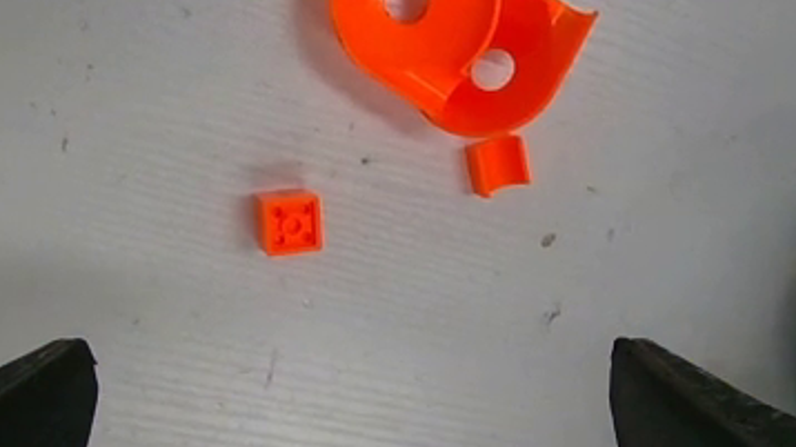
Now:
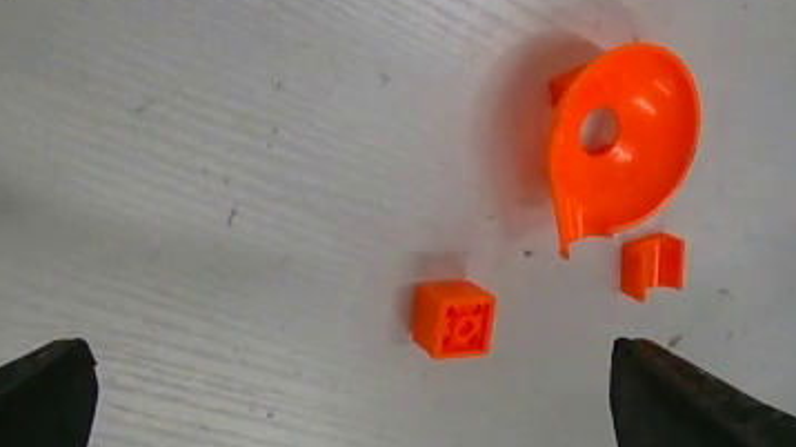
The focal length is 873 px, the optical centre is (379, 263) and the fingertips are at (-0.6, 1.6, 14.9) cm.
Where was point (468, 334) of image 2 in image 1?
[298, 232]
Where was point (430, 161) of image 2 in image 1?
[242, 79]
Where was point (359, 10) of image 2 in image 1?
out of view
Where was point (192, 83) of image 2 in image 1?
[7, 30]
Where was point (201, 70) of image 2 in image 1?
[14, 19]
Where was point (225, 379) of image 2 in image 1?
[85, 292]
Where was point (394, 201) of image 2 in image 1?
[215, 118]
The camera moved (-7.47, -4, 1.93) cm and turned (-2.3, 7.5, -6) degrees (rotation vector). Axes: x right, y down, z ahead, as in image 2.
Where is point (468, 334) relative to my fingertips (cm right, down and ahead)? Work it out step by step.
Match in image 1: (298, 232)
Lens distortion: small
Without the rotation = (298, 232) rotated by (2.3, -7.5, 6) degrees = (186, 181)
Shift in x = 186 − 468 = -282 px
Pixels from centre = 186 − 379 = -193 px
Depth = (focal length × move right − pixels from centre × move ahead) / shift = (873 × (-7.47) − (-193) × 1.93) / (-282) = (-6521.31 − (-372.49)) / (-282) = -6148.82 / (-282) = 21.8 cm
Right of the camera = (x − centre x) × depth / focal length = (468 − 379) × 21.8 / 873 = 2.2 cm
Down from the camera = (y − centre y) × depth / focal length = (334 − 263) × 21.8 / 873 = 1.8 cm
Offset = (right, down, depth) − fingertips = (2.2, 1.8, 21.8) − (-0.6, 1.6, 14.9) = (2.8, 0.2, 6.9) cm
Between the fingers? no
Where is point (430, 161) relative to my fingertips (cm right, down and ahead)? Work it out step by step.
Match in image 1: (242, 79)
Lens distortion: small
Without the rotation = (242, 79) rotated by (2.3, -7.5, 6) degrees = (143, 16)
Shift in x = 143 − 430 = -287 px
Pixels from centre = 143 − 379 = -236 px
Depth = (focal length × move right − pixels from centre × move ahead) / shift = (873 × (-7.47) − (-236) × 1.93) / (-287) = (-6521.31 − (-455.48)) / (-287) = -6065.83 / (-287) = 21.1 cm
Right of the camera = (x − centre x) × depth / focal length = (430 − 379) × 21.1 / 873 = 1.2 cm
Down from the camera = (y − centre y) × depth / focal length = (161 − 263) × 21.1 / 873 = -2.5 cm
Offset = (right, down, depth) − fingertips = (1.2, -2.5, 21.1) − (-0.6, 1.6, 14.9) = (1.8, -4.1, 6.2) cm
Between the fingers? no
